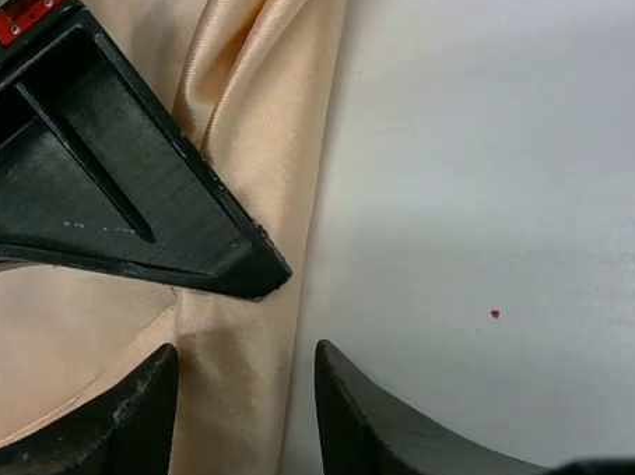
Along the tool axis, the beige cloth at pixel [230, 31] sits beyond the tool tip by 70mm.
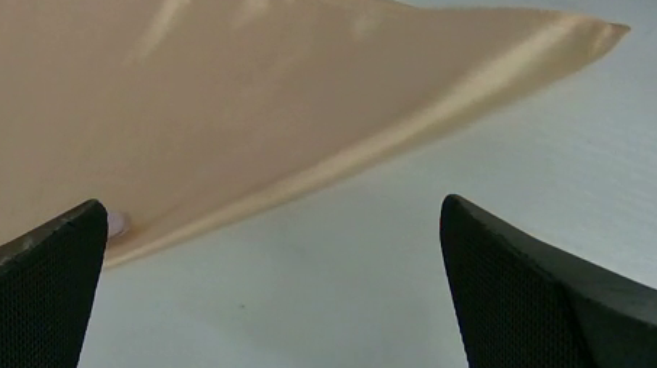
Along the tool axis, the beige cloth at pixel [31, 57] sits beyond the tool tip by 175mm.
